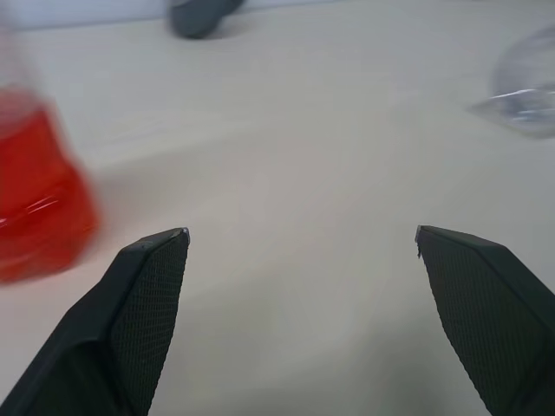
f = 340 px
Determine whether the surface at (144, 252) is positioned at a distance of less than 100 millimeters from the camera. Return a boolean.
true

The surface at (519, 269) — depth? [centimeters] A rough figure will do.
~7 centimeters

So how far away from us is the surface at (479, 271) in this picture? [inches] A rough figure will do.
~3 inches

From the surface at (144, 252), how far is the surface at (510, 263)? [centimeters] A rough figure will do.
~8 centimeters

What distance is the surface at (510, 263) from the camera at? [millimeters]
~70 millimeters

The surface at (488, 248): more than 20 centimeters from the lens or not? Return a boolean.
false

